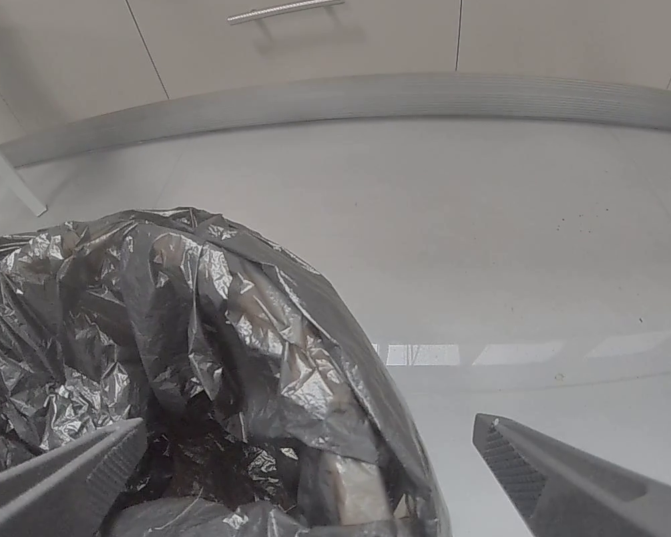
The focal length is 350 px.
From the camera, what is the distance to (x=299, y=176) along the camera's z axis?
0.512 metres

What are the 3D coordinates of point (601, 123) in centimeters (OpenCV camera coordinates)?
(50.8, -26.2, 53.5)

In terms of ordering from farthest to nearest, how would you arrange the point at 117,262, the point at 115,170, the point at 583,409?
the point at 115,170, the point at 583,409, the point at 117,262

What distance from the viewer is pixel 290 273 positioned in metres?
0.112

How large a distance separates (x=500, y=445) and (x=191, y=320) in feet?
0.332

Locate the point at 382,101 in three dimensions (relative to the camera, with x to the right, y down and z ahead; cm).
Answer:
(8.5, -28.1, 55.2)

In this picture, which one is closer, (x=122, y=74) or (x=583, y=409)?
(x=583, y=409)

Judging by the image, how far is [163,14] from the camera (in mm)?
377

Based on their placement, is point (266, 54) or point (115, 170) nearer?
point (266, 54)

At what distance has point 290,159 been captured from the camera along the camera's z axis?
0.541 m

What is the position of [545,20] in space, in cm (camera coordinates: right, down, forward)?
(29.2, -32.5, 36.4)

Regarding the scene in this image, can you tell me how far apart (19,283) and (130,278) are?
0.067 metres

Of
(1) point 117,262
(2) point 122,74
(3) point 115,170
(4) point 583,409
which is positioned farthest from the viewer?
(3) point 115,170

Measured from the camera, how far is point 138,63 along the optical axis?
0.437m

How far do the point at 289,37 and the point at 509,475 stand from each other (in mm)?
513

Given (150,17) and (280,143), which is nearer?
(150,17)

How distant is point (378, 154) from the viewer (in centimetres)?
52.6

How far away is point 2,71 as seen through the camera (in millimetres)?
407

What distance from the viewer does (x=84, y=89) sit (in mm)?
465

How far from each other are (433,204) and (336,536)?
0.436 m

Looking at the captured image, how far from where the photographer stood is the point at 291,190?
49.7cm

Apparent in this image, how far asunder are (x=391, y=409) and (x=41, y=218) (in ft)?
2.489

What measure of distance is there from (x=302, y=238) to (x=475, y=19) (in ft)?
1.226
